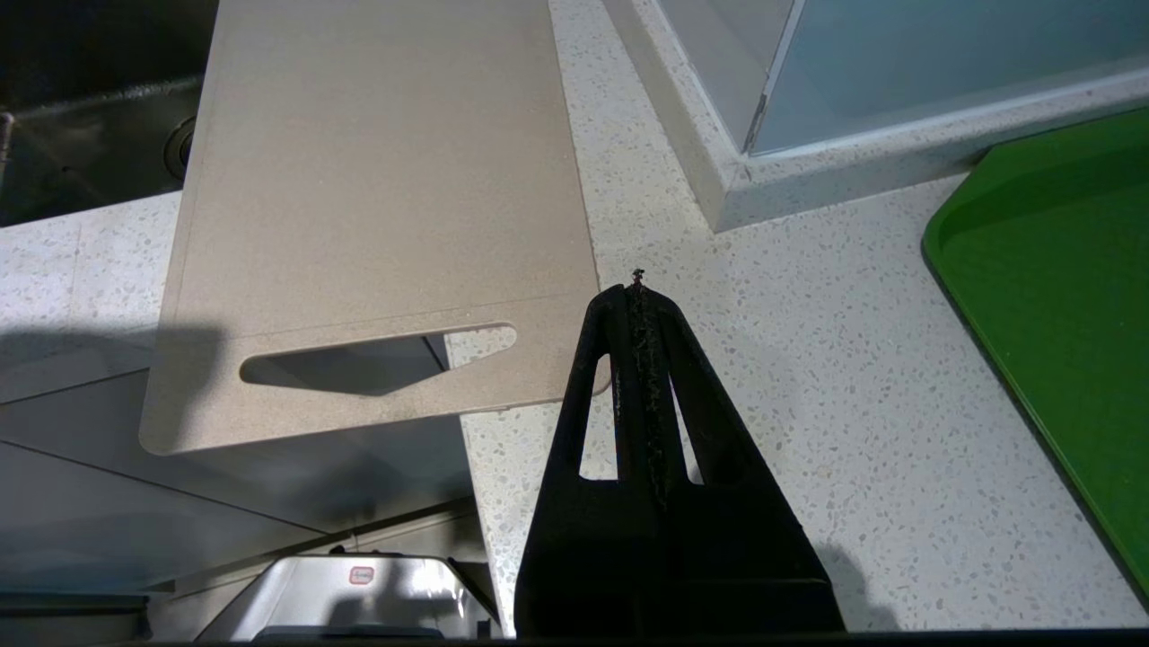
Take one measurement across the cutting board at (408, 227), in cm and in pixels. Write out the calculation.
True span ≈ 25.3 cm
Edge pixels: (177, 227), (588, 227)
Apparent span = 588 - 177 = 411 px
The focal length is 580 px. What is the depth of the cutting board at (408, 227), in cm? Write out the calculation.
Depth = focal length × true span / apparent span = 580 × 25.3 / 411 = 35.7 cm
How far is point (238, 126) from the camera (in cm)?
38.5
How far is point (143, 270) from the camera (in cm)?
34.6
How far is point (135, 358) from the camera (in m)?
0.327
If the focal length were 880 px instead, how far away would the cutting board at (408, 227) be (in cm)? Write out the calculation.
Depth = focal length × true span / apparent span = 880 × 25.3 / 411 = 54.2 cm
